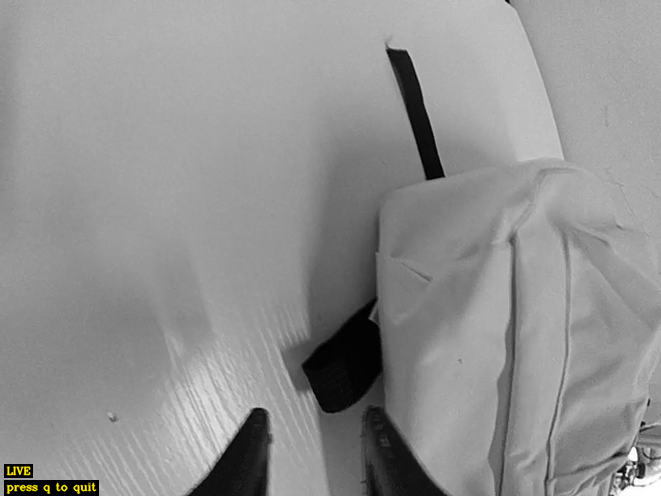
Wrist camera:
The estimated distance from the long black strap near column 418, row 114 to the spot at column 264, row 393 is 218 millimeters.
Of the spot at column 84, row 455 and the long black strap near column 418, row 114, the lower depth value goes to the spot at column 84, row 455.
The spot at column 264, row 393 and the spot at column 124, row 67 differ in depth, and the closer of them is the spot at column 124, row 67.
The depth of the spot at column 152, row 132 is 133 millimeters.
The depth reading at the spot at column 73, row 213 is 112 millimeters.
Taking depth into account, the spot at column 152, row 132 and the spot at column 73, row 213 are 47 millimeters apart.
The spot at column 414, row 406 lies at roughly 129 millimeters from the camera.
